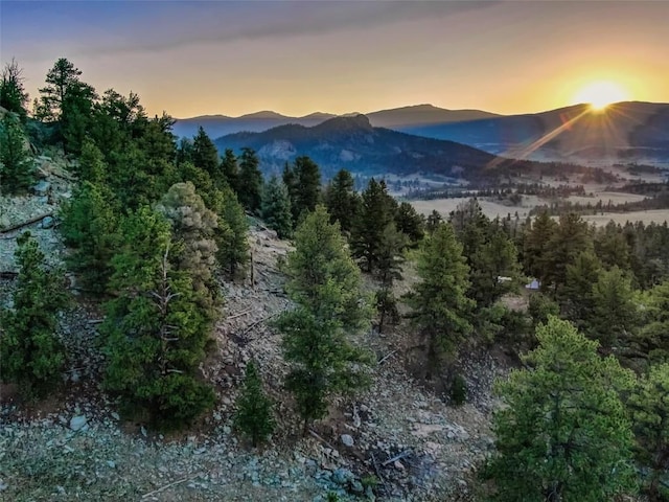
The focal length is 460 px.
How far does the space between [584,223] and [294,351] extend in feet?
116

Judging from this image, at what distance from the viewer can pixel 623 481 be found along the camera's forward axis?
1450 centimetres

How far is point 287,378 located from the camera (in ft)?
64.6

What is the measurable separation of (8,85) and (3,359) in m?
42.8

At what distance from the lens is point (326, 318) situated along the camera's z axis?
62.2ft

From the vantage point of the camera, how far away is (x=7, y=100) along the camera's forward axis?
150 ft

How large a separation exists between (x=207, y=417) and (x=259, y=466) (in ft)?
10.2

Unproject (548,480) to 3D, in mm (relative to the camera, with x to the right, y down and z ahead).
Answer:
(7325, 7862, 15734)

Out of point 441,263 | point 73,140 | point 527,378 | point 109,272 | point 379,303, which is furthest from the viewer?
point 73,140

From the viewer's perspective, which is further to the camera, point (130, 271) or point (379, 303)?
point (379, 303)

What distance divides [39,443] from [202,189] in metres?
17.6

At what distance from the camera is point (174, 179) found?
27062 millimetres

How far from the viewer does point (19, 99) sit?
4744 cm

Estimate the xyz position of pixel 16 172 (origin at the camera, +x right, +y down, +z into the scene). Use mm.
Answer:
(-22030, -5462, 31781)

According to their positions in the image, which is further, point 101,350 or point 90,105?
point 90,105

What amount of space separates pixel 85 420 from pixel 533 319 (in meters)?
29.9

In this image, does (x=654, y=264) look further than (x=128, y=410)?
Yes

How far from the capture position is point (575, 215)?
41000 millimetres

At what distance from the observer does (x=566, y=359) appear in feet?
47.9

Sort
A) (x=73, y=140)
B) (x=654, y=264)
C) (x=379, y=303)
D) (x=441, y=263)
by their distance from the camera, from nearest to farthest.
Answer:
(x=441, y=263) → (x=379, y=303) → (x=73, y=140) → (x=654, y=264)

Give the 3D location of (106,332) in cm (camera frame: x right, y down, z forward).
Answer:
(-848, 301, 1705)

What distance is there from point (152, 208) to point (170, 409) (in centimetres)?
1001

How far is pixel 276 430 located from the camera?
19.8m
